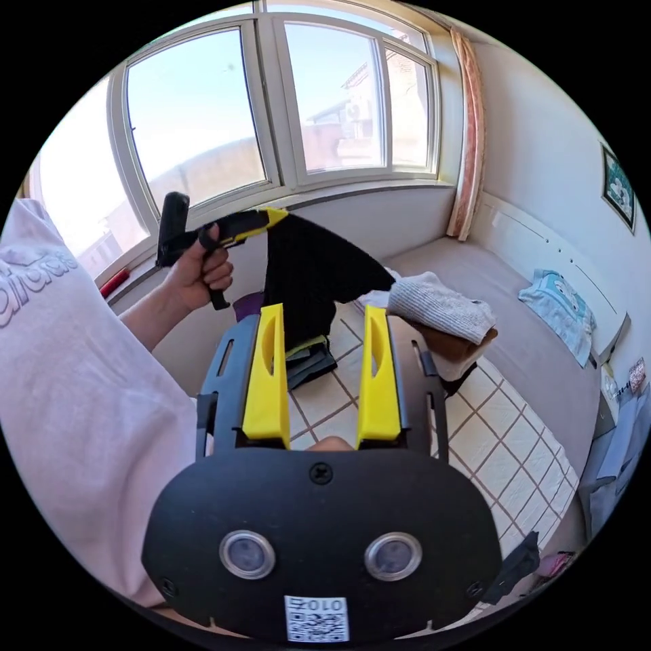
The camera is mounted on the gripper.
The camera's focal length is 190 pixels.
what's the real distance pixel (x=421, y=249) to pixel (x=405, y=192)
[centimetres]

Close to 47.8 cm.

Given pixel (x=394, y=224) and pixel (x=421, y=249), return the one closer to the camera.

Pixel (x=394, y=224) is the nearer one.

Find the distance between pixel (x=352, y=344) and the camera. [centimetres]

Roughly 67.3 cm.

Estimate the camera's range to pixel (x=489, y=386). [centimetres]

Roughly 60.5 cm from the viewpoint.

Range to pixel (x=198, y=285) (centimetres)?

Estimated at 22.8 cm.

Is pixel (x=459, y=218) less than 50 cm away from where the picture was taken? Return a boolean.

False

